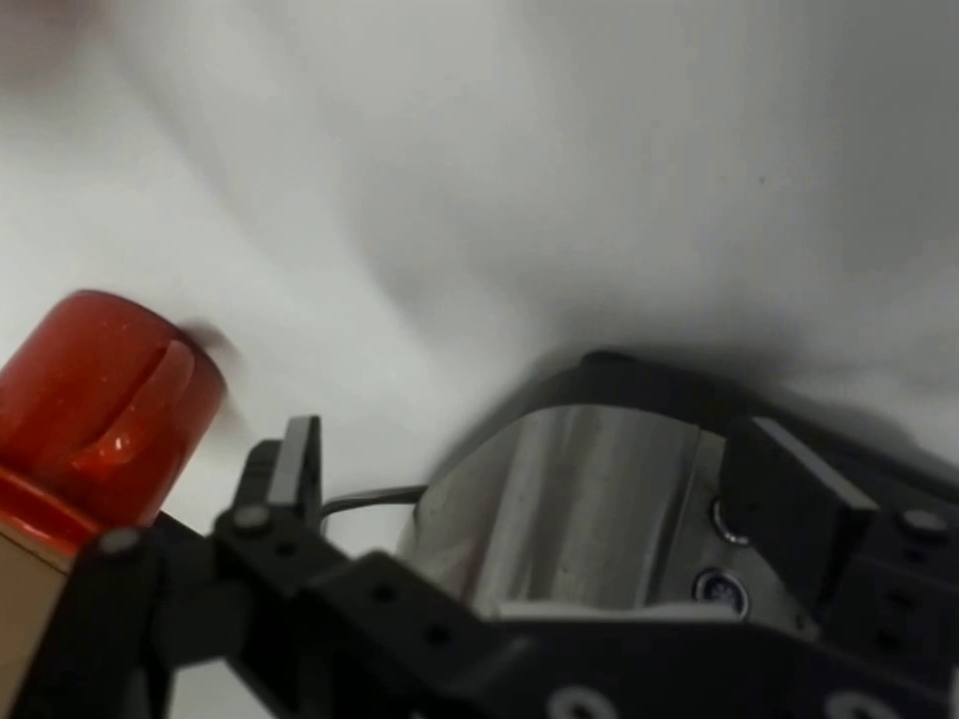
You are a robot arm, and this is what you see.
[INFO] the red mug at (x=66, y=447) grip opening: 7.8cm
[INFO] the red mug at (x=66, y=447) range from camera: 25.3cm
